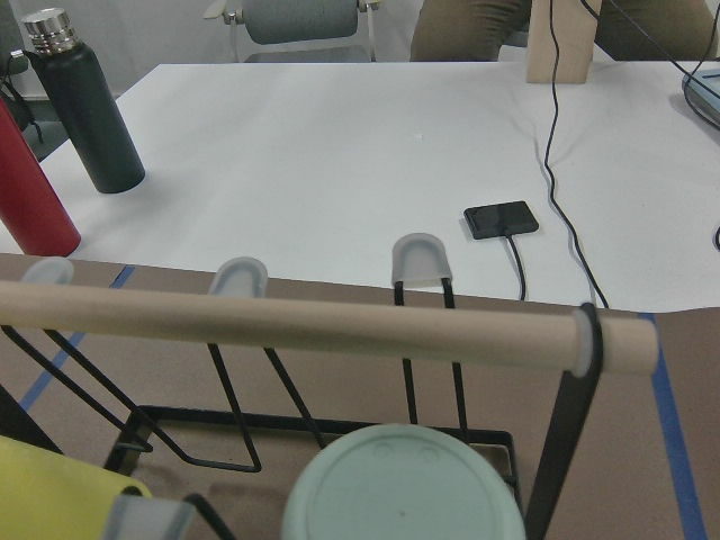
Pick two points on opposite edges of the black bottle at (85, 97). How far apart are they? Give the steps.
Physical span ≈ 6.7 cm
Opposite edges: (58, 112), (107, 87)
Apparent span = √((107 − 58)² + (112 − 87)²) = 55 px
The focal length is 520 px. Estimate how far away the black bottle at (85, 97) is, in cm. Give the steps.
Distance = focal length × physical span / apparent span = 520 × 6.7 / 55 = 63.3 cm
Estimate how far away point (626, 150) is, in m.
0.698
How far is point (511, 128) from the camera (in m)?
0.766
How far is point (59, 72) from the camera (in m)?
0.612
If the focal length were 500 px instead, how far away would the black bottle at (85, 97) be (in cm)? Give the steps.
Distance = focal length × physical span / apparent span = 500 × 6.7 / 55 = 60.9 cm
